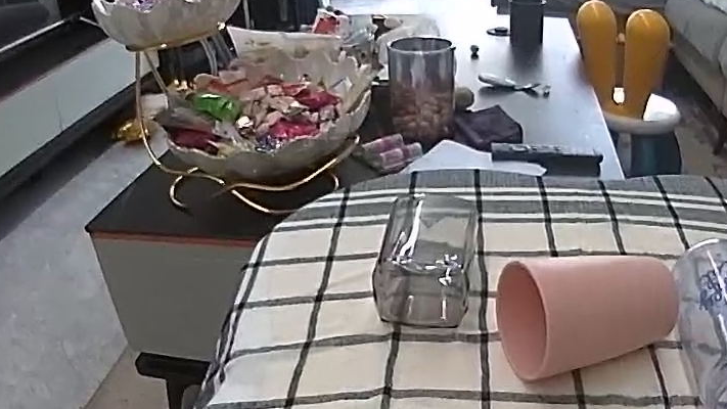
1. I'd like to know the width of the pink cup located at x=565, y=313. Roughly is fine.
roughly 7 centimetres
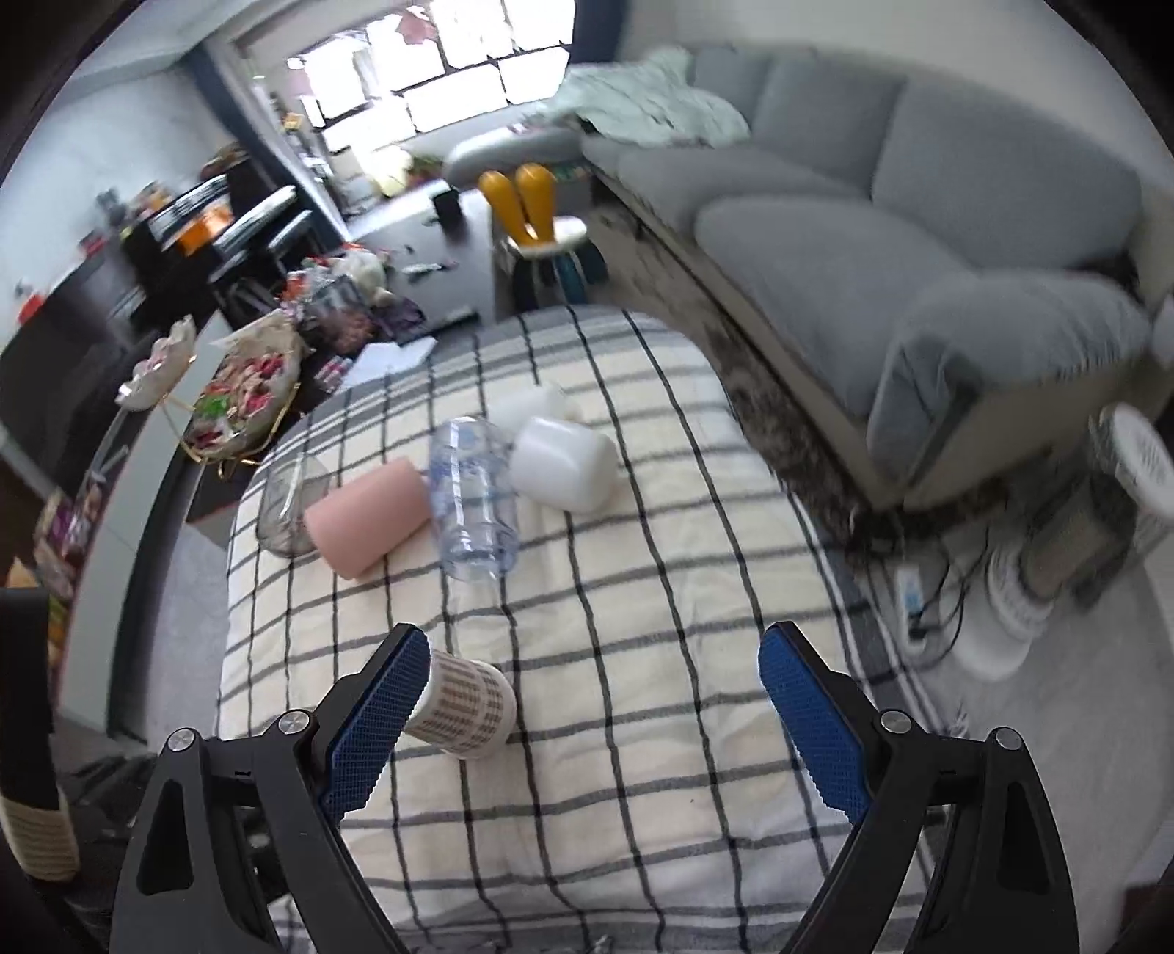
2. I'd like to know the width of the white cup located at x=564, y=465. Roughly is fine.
roughly 8 centimetres
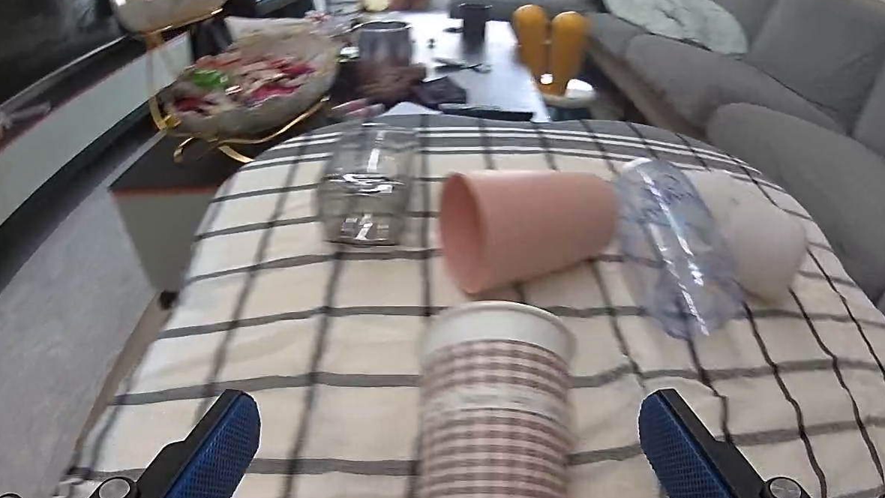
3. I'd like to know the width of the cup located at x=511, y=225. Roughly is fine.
roughly 6 centimetres
